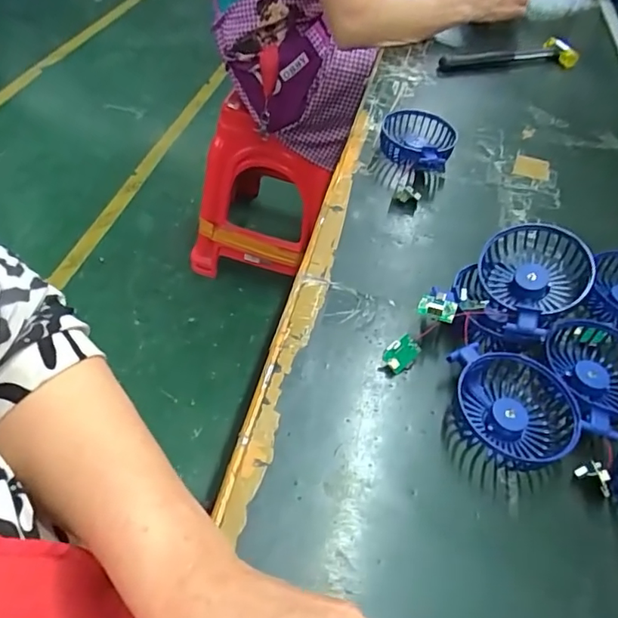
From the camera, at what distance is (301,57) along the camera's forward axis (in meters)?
0.90

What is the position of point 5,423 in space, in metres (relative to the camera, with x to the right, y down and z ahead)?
(-0.159, 0.060, 0.276)

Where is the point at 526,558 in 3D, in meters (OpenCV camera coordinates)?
(0.142, 0.163, 0.343)

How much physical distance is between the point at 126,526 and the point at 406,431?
214 mm

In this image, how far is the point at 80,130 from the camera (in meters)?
1.74

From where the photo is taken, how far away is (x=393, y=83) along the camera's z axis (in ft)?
2.41

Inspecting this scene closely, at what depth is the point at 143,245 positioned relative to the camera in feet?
4.70

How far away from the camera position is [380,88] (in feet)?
2.36

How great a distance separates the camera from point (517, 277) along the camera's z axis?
1.472 ft

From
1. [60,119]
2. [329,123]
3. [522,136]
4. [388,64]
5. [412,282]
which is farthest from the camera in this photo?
[60,119]

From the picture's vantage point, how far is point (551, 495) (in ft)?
1.22

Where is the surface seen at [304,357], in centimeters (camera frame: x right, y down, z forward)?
(-0.4, 4.0, 42.8)

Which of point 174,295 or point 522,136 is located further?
point 174,295

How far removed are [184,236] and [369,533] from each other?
118.6cm

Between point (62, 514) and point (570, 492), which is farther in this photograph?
point (570, 492)

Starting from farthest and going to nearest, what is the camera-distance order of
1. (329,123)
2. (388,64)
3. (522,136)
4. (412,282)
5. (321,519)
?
(329,123), (388,64), (522,136), (412,282), (321,519)

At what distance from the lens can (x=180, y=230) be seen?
1403 mm

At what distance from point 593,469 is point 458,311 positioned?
0.491 feet

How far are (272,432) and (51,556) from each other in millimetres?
163

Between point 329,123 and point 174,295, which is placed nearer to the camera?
point 329,123

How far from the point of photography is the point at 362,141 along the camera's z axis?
0.64m

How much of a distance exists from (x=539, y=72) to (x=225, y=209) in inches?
27.69
